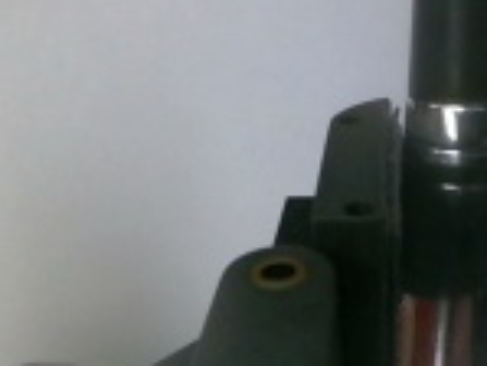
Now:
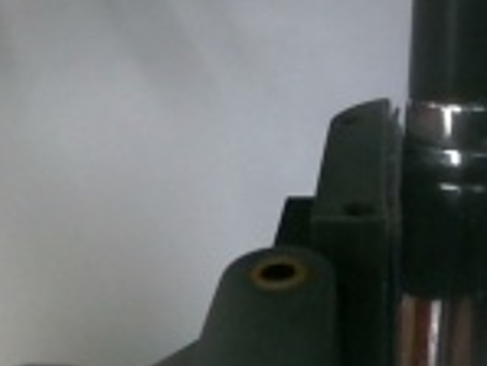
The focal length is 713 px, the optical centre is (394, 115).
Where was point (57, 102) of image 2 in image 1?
out of view
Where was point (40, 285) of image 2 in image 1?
out of view
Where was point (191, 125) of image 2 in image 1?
out of view
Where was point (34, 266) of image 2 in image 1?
out of view
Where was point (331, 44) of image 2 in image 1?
out of view
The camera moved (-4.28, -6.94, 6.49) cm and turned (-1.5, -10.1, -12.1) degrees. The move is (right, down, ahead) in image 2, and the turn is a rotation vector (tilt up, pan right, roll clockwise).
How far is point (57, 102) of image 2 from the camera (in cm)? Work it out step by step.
Same point in image 1: out of view, so can't triangulate
Estimated depth ≈ 31.0 cm
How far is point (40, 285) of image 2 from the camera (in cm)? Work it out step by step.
Same point in image 1: out of view, so can't triangulate
Estimated depth ≈ 24.4 cm
